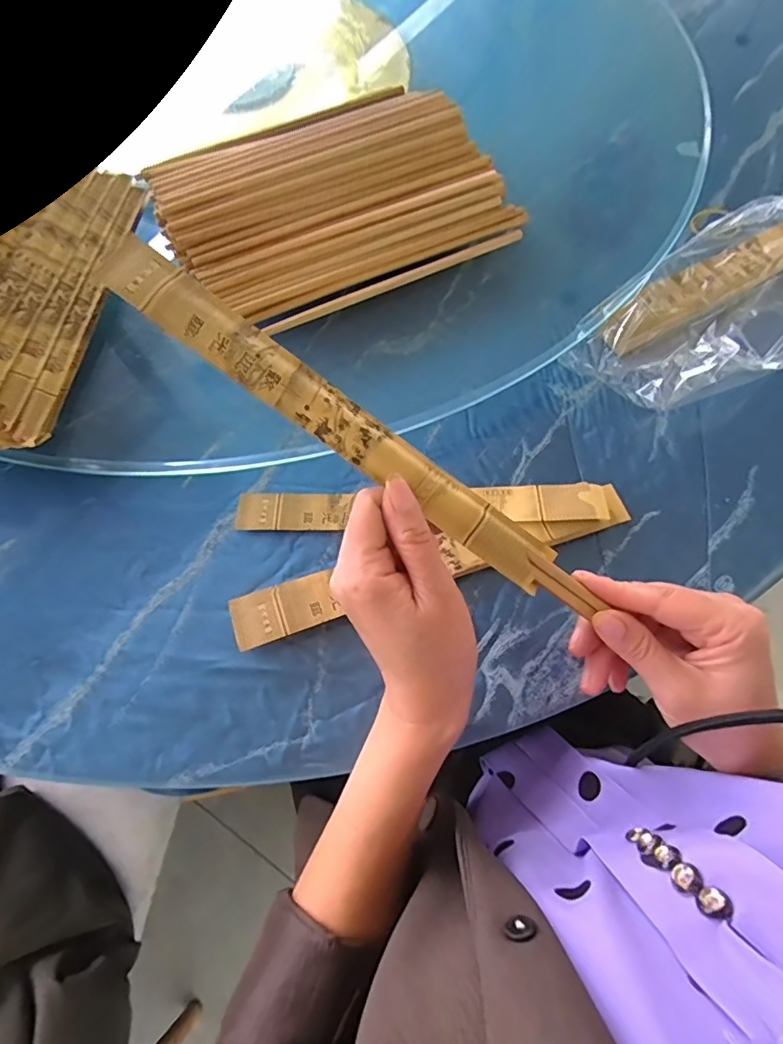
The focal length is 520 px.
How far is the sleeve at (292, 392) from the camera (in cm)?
25.5
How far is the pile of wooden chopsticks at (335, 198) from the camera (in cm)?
43.6
